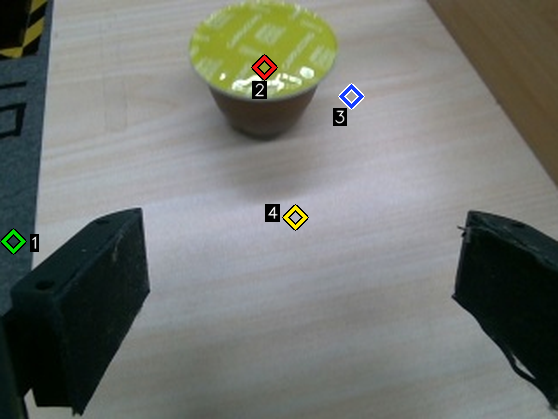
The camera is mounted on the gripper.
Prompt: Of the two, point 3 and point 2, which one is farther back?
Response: point 3

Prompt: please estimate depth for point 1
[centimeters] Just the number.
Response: 80.4

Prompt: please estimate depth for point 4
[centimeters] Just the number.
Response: 14.0

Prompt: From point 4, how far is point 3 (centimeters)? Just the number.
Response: 6.7

